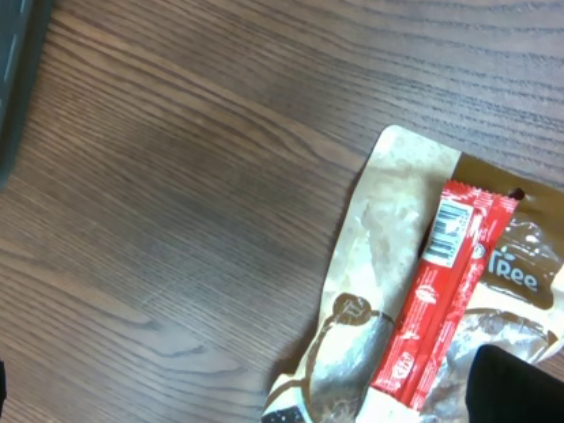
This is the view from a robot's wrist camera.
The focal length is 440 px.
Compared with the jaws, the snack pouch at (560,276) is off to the right.
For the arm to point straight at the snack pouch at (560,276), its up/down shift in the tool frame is 5.9 centimeters down.
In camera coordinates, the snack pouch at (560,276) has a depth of 23.1 centimeters.
